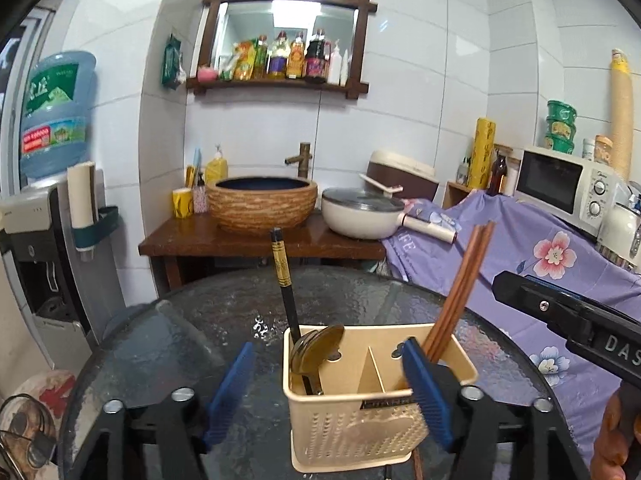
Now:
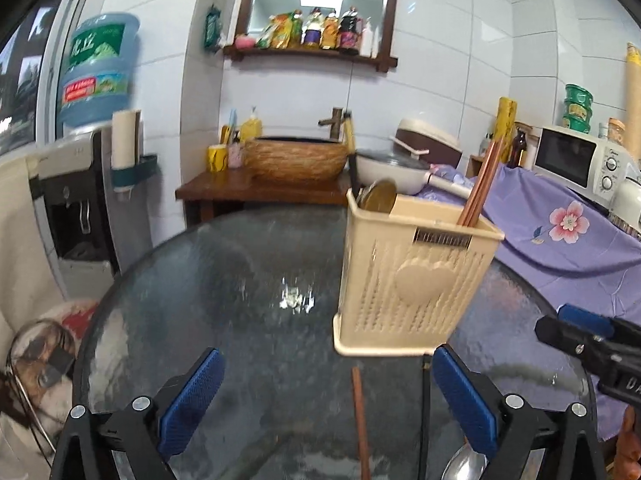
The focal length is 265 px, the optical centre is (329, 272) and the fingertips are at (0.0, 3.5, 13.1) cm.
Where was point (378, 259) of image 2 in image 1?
[322, 423]
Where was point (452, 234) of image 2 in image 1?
[407, 397]
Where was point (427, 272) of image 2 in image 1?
[380, 424]
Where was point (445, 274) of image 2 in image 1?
[400, 422]
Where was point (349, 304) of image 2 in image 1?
[298, 445]
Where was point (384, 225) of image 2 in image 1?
[322, 403]
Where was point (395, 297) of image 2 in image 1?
[346, 440]
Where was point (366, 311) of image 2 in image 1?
[318, 449]
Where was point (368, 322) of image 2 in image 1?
[321, 454]
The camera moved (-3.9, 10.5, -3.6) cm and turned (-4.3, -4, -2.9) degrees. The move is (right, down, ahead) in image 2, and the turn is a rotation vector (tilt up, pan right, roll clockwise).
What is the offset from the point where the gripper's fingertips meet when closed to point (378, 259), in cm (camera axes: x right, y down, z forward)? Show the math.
Same point in image 1: (322, 423)
Lens distortion: too large to triangulate
Estimated depth ≈ 21.0 cm
Right of the camera = (x - centre x) × depth / focal length = (378 - 329) × 21.0 / 265 = 3.9 cm
Down from the camera = (y - centre y) × depth / focal length = (259 - 272) × 21.0 / 265 = -1.0 cm
From the fingertips = (right, down, depth) - fingertips = (3.9, -1.0, 21.0) - (0.0, 3.5, 13.1) = (3.9, -4.5, 7.9) cm
If I closed now, would that point be between the fingertips? no
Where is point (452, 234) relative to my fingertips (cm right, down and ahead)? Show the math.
Same point in image 1: (407, 397)
Lens distortion: too large to triangulate
Estimated depth ≈ 19.7 cm
Right of the camera ≈ 10.1 cm
Down from the camera ≈ -3.1 cm
From the fingertips = (right, down, depth) - fingertips = (10.1, -3.1, 19.7) - (0.0, 3.5, 13.1) = (10.1, -6.6, 6.6) cm
If I closed now, would that point be between the fingertips? no
